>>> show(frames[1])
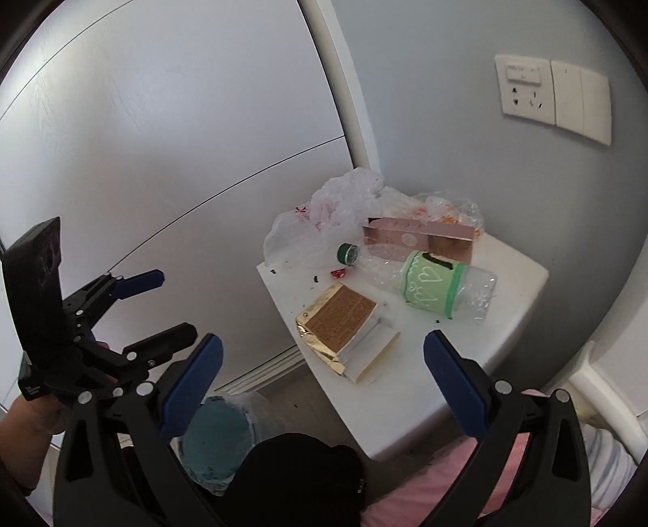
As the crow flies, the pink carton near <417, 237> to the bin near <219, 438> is 0.707 m.
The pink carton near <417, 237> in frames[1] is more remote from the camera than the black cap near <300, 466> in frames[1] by 0.082 m.
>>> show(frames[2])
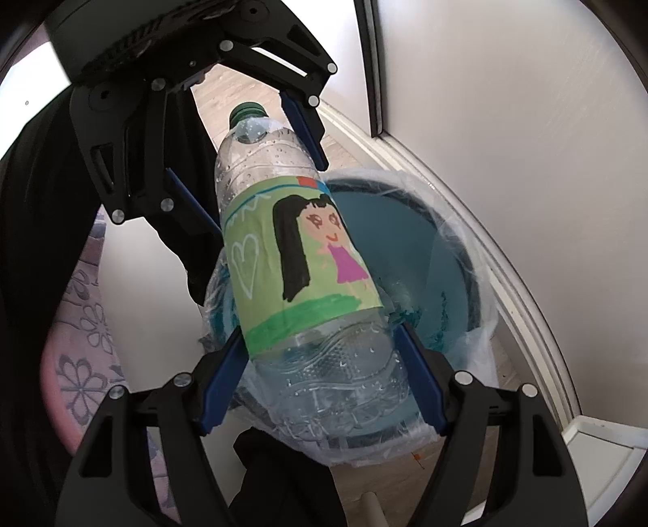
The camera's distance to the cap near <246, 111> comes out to 0.163 m.
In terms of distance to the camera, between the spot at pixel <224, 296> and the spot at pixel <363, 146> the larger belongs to the spot at pixel <363, 146>.
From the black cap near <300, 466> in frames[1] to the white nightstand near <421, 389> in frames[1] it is 0.175 m.
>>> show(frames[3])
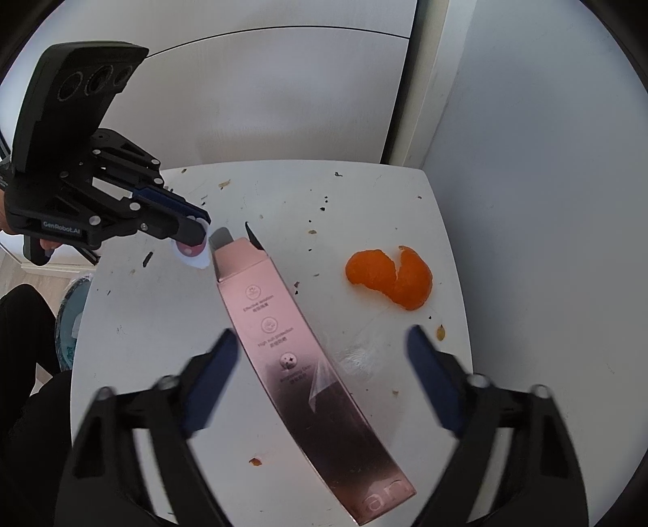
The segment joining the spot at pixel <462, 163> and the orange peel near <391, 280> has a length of 0.196 m.
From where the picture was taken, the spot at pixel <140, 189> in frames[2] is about 0.108 m away.
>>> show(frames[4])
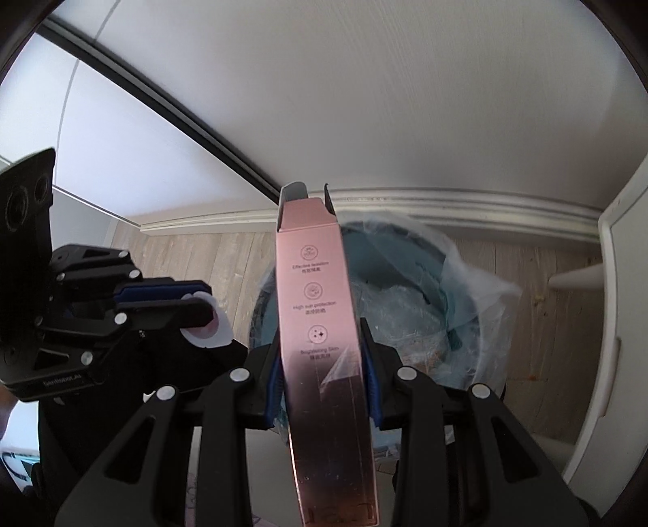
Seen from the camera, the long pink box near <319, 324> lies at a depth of 0.102 m.
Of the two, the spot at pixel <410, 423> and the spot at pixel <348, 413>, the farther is the spot at pixel <348, 413>.
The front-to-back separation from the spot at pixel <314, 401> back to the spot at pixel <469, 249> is 0.365 m.
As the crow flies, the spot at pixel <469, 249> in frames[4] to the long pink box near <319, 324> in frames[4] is 0.472 m.
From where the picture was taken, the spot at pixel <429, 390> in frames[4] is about 0.071 m away.
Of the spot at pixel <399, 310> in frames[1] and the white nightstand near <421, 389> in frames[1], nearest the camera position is the white nightstand near <421, 389> in frames[1].
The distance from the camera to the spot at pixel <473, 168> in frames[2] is 0.319 m.
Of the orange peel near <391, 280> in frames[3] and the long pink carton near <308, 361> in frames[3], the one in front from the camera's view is the long pink carton.
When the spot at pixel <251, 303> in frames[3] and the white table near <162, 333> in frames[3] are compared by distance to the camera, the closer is the spot at pixel <251, 303> in frames[3].
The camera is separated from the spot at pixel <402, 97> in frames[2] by 0.361 m.
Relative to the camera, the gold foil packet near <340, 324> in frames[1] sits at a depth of 0.282 m.
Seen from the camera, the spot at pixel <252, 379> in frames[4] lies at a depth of 0.080 m.
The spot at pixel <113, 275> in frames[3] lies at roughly 0.191 m from the camera.
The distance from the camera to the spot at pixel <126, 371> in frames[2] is 0.254 m.
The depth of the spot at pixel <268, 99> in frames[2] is 0.896 m.
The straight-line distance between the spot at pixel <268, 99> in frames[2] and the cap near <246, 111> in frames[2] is 0.980 m.
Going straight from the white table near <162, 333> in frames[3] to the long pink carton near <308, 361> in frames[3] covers 0.140 m.
